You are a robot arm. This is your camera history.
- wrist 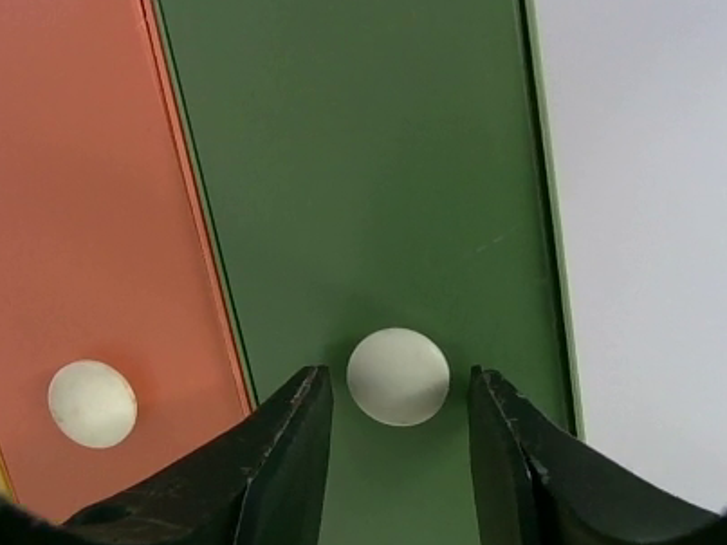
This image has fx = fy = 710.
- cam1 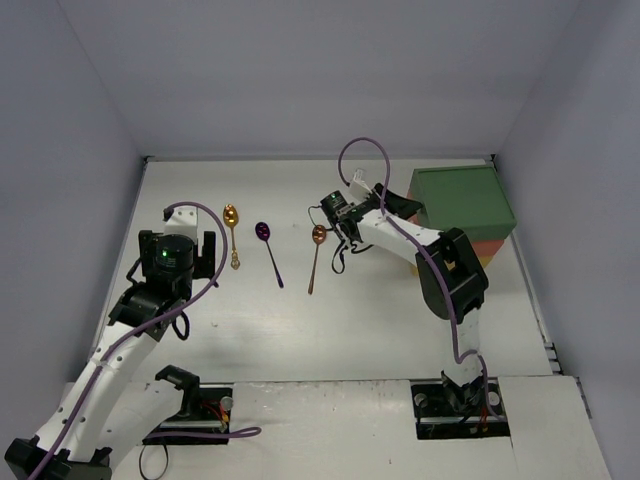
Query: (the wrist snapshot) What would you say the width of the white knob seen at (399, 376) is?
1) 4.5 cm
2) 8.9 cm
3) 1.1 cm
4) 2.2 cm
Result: 4
